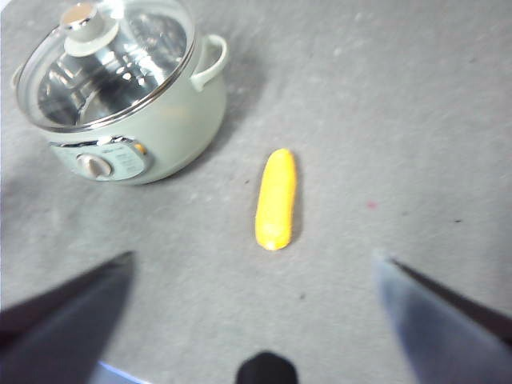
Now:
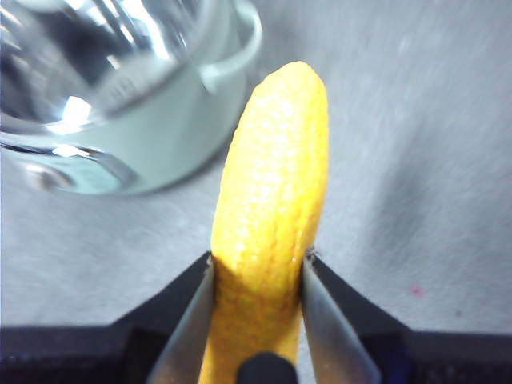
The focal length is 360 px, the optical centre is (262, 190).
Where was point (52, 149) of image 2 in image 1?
[96, 141]
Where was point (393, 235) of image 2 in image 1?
[348, 173]
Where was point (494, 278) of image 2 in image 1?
[426, 185]
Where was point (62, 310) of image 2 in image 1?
hidden
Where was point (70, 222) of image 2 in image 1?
[111, 214]
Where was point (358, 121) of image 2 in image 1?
[312, 106]
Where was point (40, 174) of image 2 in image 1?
[91, 164]
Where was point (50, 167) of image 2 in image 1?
[97, 156]
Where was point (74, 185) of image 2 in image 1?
[113, 170]
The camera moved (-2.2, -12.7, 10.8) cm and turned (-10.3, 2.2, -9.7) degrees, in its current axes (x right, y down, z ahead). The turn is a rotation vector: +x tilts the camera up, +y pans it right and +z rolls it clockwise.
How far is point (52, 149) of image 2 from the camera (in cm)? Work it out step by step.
Same point in image 1: (96, 141)
Lens distortion: small
Corrected for the turn = (96, 141) rotated by (10.3, -2.2, 9.7) degrees = (87, 40)
Disparity in y = 40 - 149 = -109 px
Pixels from centre = 40 - 190 = -150 px
Depth = (focal length * move down - pixels from centre * move ahead) / disparity = (360 * (-12.7) - (-150) * 10.8) / (-109) = (-4572 - (-1620)) / (-109) = -2952 / (-109) = 27.1 cm
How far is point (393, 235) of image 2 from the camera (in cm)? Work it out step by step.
Same point in image 1: (348, 173)
Lens distortion: small
Corrected for the turn = (348, 173) rotated by (10.3, -2.2, 9.7) degrees = (342, 122)
Disparity in y = 122 - 235 = -113 px
Pixels from centre = 122 - 190 = -68 px
Depth = (focal length * move down - pixels from centre * move ahead) / disparity = (360 * (-12.7) - (-68) * 10.8) / (-113) = (-4572 - (-734.4)) / (-113) = -3837.6 / (-113) = 34.0 cm
